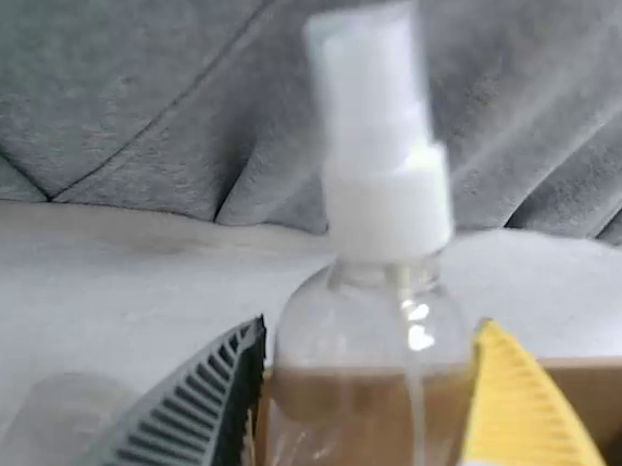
distance from camera to point x=610, y=128	10.2 inches
camera depth of point x=169, y=90	7.4 inches
3D dist point x=409, y=15 to point x=243, y=141	3.5 inches
point x=243, y=141 depth	8.5 inches
point x=229, y=215 depth (from camera)	10.9 inches
shallower of point x=201, y=366 and point x=515, y=326	Point x=201, y=366
